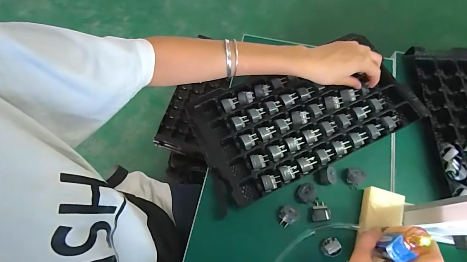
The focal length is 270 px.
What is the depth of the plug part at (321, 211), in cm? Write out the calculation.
Edges: (321, 201), (321, 221)
True span ≈ 3.0 cm
Apparent span = 221 - 201 = 20 px
Distance = focal length * true span / apparent span = 270 * 3.0 / 20 = 40.5 cm
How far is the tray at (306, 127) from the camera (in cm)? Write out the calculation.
Edges: (219, 200), (421, 101)
True span ≈ 38.7 cm
Apparent span = sqrt((421 - 219)^2 + (200 - 101)^2) = 225 px
Distance = focal length * true span / apparent span = 270 * 38.7 / 225 = 46.4 cm
